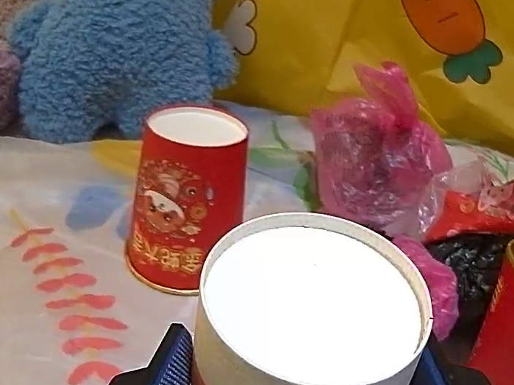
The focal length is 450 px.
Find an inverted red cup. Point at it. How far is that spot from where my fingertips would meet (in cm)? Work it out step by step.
Where the fingertips would meet: pixel (297, 337), depth ≈ 13.1 cm
Inverted red cup: pixel (187, 202), depth ≈ 20.7 cm
Forward = object depth - fingertip depth = 20.7 - 13.1 = 7.6 cm
Right of the fingertips ≈ -5.2 cm
Down from the fingertips ≈ -4.4 cm
Total distance = √(forward² + right² + down²) = √(7.6² + (-5.2)² + (-4.4)²) = 10.2 cm
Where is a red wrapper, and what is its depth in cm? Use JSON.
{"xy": [509, 202], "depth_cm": 24.3}
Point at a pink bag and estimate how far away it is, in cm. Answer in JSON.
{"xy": [377, 165], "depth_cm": 29.0}
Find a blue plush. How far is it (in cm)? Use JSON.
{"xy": [114, 49], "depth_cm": 30.0}
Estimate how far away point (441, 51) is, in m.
0.44
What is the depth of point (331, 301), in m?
0.10
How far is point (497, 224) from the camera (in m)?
0.23
